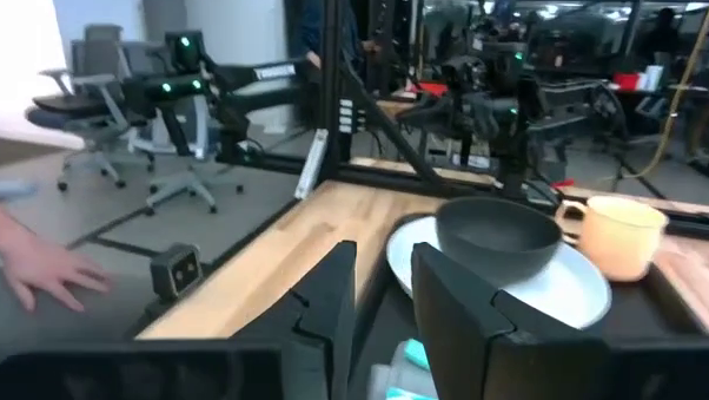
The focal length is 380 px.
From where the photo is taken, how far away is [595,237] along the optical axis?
1.619 ft

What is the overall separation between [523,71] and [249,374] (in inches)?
26.28

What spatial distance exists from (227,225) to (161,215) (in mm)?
473

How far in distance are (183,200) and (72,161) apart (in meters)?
1.21

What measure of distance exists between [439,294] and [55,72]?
12.171 ft

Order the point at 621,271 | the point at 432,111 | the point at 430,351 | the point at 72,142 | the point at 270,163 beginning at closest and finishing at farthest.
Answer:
the point at 430,351
the point at 621,271
the point at 432,111
the point at 270,163
the point at 72,142

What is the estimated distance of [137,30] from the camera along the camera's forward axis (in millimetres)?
3336

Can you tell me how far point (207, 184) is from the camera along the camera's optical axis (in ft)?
9.89

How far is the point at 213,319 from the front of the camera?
1.347 ft

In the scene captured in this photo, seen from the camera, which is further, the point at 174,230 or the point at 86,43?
the point at 86,43

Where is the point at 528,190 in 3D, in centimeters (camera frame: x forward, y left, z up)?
(70.1, -31.8, 1.7)

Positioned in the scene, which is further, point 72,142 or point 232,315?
point 72,142

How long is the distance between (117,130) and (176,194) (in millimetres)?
706

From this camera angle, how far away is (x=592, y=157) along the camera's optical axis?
360.5 centimetres

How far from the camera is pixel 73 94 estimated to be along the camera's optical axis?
2.90 metres

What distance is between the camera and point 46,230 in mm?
2230

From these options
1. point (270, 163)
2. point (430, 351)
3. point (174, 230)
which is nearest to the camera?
point (430, 351)

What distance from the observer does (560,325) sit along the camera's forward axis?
64 millimetres

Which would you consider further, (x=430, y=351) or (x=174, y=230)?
(x=174, y=230)

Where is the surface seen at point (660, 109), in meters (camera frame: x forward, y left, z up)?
(3.378, -2.715, 0.805)

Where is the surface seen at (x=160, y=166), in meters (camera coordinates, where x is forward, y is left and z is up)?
(3.266, 1.662, 0.283)

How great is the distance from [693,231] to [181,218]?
250.5 centimetres

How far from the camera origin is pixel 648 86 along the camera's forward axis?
332.3 cm
